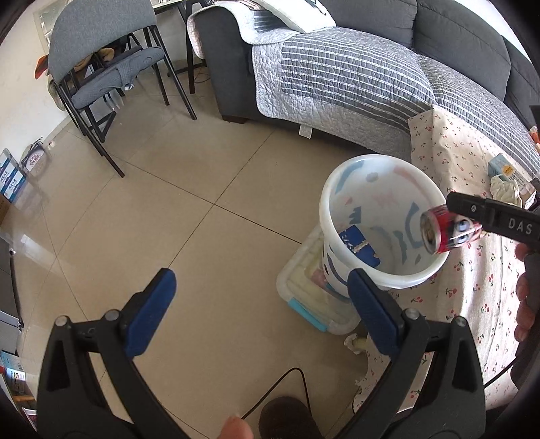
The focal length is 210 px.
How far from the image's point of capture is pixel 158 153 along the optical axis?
2.632ft

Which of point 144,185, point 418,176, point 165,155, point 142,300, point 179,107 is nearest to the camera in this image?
point 142,300

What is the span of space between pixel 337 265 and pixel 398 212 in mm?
162

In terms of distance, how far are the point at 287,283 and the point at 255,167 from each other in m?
0.436

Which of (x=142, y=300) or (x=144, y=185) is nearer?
(x=142, y=300)

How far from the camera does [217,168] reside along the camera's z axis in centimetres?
70.3

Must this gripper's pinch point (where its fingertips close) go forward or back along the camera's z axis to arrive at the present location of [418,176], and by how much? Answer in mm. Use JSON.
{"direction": "forward", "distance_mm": 102}

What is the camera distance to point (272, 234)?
54.9cm

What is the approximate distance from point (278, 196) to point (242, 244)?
0.595ft

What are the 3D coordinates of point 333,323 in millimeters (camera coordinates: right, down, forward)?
(125, 190, 307)

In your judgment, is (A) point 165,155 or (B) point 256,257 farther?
(A) point 165,155

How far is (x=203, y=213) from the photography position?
0.607m

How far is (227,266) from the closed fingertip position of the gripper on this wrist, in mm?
407

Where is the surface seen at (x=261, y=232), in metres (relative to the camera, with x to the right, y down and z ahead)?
(0.000, 0.054, 0.556)

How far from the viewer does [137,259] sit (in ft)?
1.789

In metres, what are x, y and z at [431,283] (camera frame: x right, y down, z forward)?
(0.226, 0.095, 0.195)

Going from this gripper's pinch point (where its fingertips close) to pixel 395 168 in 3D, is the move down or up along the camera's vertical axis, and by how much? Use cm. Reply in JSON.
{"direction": "up", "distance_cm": 10.0}

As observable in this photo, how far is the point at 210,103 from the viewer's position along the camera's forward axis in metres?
0.985

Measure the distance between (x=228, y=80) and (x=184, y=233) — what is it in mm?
556

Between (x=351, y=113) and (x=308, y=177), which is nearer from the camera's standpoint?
(x=351, y=113)

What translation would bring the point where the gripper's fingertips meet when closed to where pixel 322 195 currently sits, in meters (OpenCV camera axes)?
(0.071, -0.054, 0.104)

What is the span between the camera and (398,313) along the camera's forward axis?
0.063 meters

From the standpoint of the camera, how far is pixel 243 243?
0.544 meters

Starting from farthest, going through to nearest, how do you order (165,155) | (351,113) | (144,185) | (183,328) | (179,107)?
(179,107) → (165,155) → (144,185) → (351,113) → (183,328)

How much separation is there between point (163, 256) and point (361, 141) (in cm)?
68.5

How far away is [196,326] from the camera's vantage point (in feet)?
1.441

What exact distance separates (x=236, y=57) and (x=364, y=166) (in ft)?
1.872
